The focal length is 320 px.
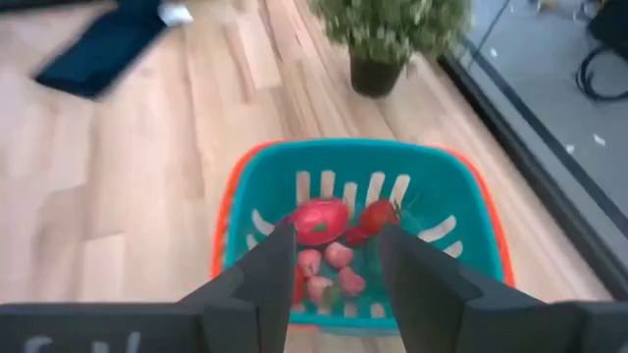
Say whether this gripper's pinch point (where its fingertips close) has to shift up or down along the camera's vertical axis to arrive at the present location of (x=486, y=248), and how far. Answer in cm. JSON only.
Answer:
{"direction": "down", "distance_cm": 4.0}

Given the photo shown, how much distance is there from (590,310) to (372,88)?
0.441 meters

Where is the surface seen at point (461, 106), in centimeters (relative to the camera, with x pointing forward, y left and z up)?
(46.1, -21.9, 10.5)

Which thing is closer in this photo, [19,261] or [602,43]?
[19,261]

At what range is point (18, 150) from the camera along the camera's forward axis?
41.0cm

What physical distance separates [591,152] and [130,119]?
1.779 m

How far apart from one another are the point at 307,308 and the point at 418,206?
0.500 feet

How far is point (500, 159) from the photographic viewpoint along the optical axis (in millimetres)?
411

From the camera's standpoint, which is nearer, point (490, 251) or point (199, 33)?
point (490, 251)

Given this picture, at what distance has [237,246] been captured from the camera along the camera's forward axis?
259 millimetres

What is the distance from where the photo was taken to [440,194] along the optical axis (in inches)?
12.04

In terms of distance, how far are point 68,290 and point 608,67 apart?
2.387m

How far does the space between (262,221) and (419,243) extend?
254 millimetres

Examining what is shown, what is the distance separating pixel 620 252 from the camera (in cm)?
33.2

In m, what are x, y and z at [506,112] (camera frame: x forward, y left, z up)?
(0.431, -0.267, 0.090)

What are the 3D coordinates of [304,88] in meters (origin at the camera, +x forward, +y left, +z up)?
(0.475, 0.010, 0.134)

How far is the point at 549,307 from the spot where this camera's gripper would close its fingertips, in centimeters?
7.2

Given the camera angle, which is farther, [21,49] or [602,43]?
[602,43]

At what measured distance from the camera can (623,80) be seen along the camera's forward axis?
1613mm

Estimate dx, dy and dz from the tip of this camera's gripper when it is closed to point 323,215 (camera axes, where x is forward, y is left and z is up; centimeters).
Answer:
(20.7, -0.1, -1.8)

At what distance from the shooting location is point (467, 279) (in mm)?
65

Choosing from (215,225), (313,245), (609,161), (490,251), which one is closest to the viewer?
(490,251)

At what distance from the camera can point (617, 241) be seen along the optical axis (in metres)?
0.338

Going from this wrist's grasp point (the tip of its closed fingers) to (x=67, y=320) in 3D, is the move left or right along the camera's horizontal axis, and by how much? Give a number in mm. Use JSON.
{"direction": "left", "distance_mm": 37}

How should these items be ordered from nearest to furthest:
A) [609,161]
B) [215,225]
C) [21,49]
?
[215,225] < [21,49] < [609,161]

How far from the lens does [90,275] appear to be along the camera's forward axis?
1.071 ft

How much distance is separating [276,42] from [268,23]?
0.060 metres
